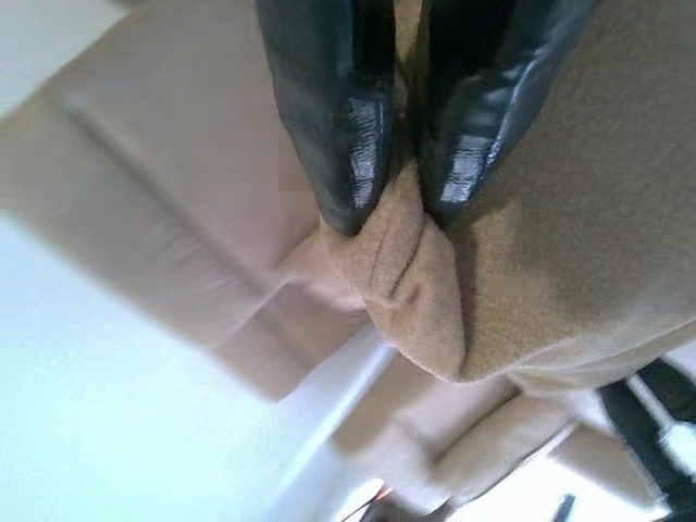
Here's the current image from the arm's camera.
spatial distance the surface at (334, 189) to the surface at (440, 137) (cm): 1.8
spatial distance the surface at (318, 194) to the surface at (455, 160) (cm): 2.3
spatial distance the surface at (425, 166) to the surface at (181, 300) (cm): 89.5
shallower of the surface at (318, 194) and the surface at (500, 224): surface at (318, 194)
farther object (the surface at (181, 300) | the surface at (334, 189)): surface at (181, 300)
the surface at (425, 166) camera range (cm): 7.1
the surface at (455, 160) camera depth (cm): 6.7
